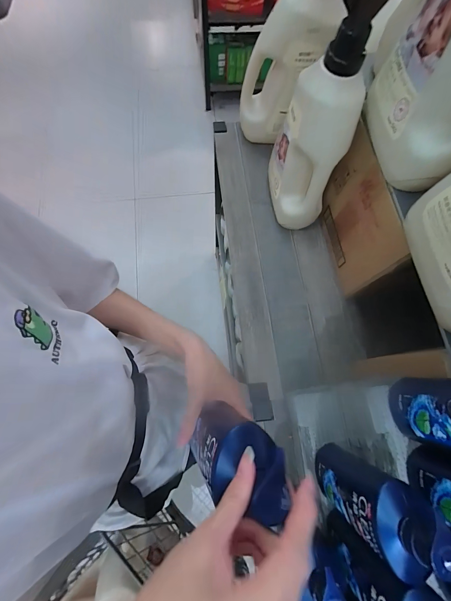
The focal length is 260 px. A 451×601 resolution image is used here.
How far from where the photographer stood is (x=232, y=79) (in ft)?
5.656

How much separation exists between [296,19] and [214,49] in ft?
4.537

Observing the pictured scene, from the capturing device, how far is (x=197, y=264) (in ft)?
5.680

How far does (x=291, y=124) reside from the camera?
0.492 m

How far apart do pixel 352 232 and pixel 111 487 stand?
0.611 metres

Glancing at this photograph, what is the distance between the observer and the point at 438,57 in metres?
0.309

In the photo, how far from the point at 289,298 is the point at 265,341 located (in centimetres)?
12.3

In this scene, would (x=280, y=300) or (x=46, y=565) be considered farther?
(x=280, y=300)

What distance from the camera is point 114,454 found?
308mm

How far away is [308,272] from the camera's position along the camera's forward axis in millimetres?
646

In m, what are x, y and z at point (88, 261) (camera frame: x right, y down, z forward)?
(-0.183, -0.052, 0.346)

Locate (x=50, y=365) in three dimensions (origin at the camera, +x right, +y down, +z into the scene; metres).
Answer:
(-0.149, 0.056, 0.220)

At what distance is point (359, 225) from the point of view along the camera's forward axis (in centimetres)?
53.8

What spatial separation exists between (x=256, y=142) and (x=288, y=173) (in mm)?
259

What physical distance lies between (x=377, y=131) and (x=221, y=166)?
43.6cm

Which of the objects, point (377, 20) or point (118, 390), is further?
point (377, 20)

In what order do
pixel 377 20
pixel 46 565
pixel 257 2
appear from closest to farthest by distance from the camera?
1. pixel 46 565
2. pixel 377 20
3. pixel 257 2

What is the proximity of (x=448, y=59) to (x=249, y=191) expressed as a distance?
464 mm

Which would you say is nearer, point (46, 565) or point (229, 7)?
point (46, 565)

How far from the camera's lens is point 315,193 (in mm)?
549

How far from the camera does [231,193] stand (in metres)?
0.733

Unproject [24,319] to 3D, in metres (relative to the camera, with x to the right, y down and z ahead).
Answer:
(-0.166, 0.016, 0.214)

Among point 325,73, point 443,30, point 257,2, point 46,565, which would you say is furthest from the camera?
point 257,2
